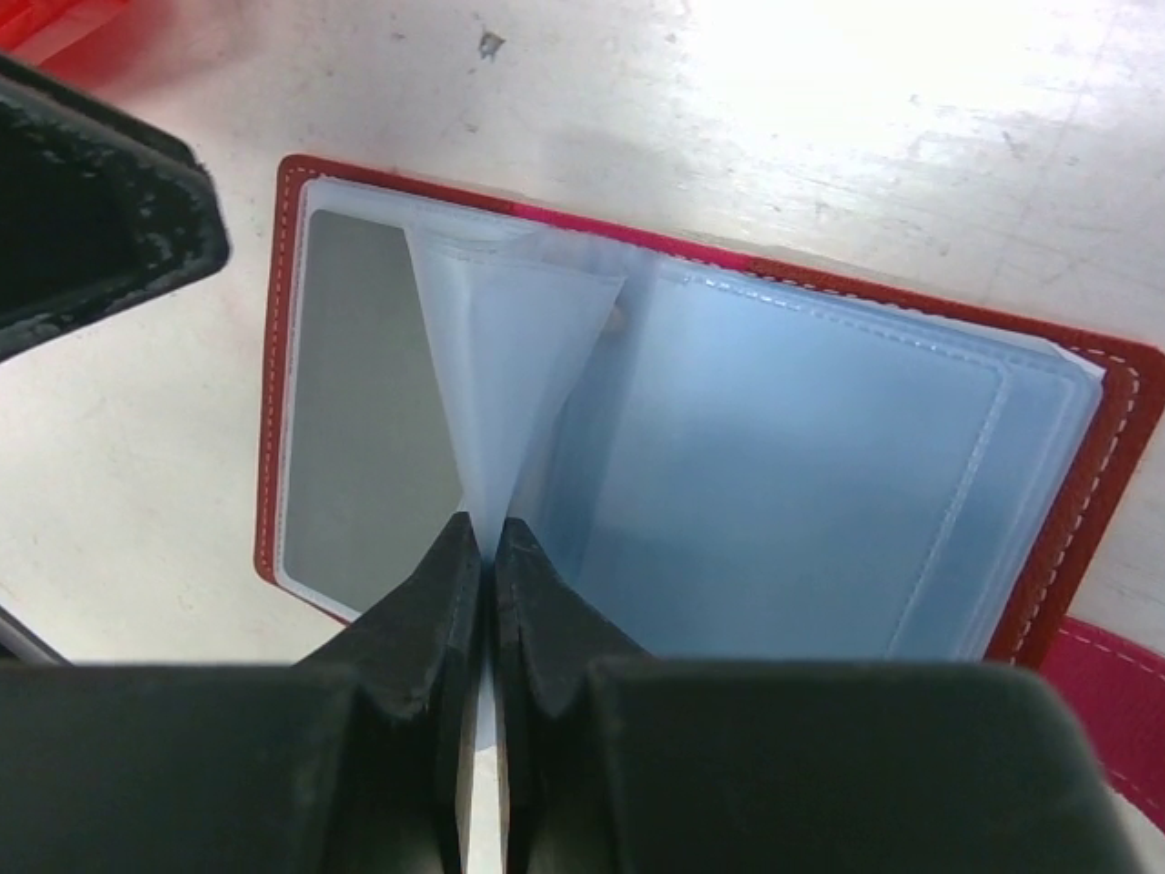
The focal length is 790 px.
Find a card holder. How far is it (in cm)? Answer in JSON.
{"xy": [783, 454], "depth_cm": 12.7}
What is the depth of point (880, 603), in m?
0.125
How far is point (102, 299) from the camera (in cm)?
9.8
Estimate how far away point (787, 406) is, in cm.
12.5
